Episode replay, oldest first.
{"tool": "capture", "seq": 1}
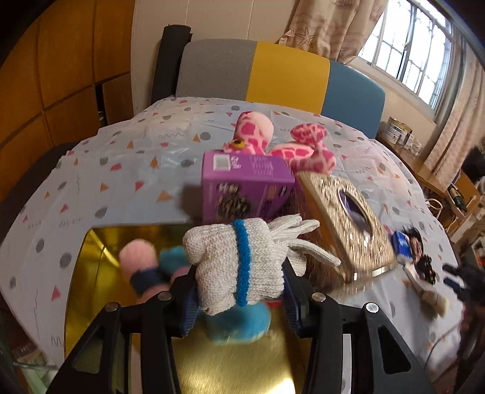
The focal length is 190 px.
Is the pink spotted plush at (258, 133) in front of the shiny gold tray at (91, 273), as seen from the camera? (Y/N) N
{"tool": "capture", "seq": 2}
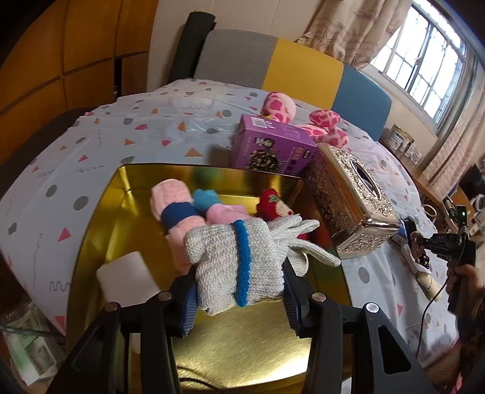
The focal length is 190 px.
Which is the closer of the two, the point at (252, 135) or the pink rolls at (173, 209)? The pink rolls at (173, 209)
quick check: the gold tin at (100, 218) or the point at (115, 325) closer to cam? The point at (115, 325)
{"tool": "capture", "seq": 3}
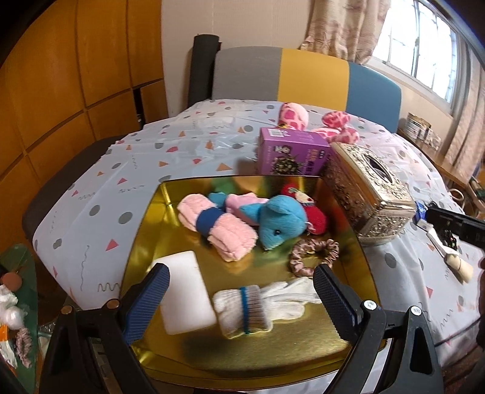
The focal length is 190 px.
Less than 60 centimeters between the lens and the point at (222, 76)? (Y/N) N
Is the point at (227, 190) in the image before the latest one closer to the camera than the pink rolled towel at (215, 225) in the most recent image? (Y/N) N
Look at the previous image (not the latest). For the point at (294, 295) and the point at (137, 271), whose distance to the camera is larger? The point at (137, 271)
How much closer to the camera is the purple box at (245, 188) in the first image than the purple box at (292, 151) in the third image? 5.9 centimeters
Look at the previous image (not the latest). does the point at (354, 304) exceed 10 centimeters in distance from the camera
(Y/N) Y
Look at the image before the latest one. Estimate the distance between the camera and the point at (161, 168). Approximately 23.2 centimeters
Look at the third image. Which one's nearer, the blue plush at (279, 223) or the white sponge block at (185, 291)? The white sponge block
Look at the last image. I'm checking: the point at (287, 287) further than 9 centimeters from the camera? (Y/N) Y
